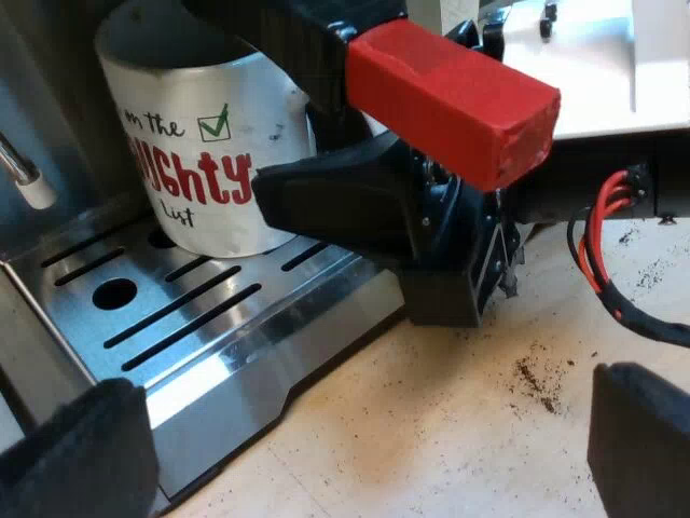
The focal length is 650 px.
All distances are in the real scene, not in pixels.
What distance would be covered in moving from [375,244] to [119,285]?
13.3cm

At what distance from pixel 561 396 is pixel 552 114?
0.657 feet

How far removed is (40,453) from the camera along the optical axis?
90mm

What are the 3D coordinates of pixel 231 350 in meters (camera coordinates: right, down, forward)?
(-0.049, 0.030, 0.260)

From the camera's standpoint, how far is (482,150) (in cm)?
12.8

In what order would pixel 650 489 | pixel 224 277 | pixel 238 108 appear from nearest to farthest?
pixel 650 489
pixel 238 108
pixel 224 277

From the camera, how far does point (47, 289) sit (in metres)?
0.284

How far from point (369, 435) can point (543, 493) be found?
76 millimetres

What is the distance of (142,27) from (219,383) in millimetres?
137

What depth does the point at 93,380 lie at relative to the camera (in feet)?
0.822

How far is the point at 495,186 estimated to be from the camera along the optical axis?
0.133 metres

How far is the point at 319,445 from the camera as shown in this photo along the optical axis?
288mm

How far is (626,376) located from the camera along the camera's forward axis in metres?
0.108

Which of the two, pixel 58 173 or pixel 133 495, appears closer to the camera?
pixel 133 495

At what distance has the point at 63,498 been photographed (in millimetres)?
90

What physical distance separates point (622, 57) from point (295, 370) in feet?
0.560

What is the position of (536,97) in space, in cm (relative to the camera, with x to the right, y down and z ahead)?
(3.6, -3.5, 12.9)

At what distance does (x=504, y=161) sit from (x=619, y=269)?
10.10 inches

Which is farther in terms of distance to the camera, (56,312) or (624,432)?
(56,312)

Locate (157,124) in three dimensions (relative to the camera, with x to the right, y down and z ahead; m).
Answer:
(-0.073, -0.056, 0.245)

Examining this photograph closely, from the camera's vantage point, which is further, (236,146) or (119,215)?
(119,215)

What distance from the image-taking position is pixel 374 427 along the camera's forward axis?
11.56 inches

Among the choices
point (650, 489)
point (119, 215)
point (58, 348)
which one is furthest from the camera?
point (119, 215)
